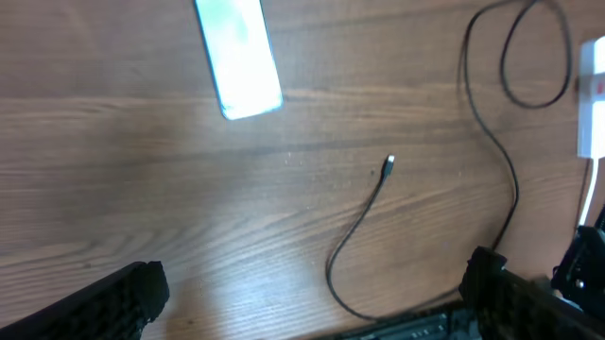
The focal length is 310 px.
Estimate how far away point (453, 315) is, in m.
0.517
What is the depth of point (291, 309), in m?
0.444
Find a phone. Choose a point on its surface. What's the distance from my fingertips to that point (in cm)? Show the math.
Where the fingertips would meet: at (300, 279), depth ≈ 9.5 cm
Phone: at (232, 20), depth ≈ 34.9 cm
Ahead = object depth − fingertip depth = 34.9 − 9.5 = 25.4 cm
Right of the fingertips ≈ -8.0 cm
Down from the fingertips ≈ -20.5 cm
Straight-line distance = √(ahead² + right² + down²) = √(25.4² + (-8.0)² + (-20.5)²) = 33.6 cm
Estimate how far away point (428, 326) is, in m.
0.506
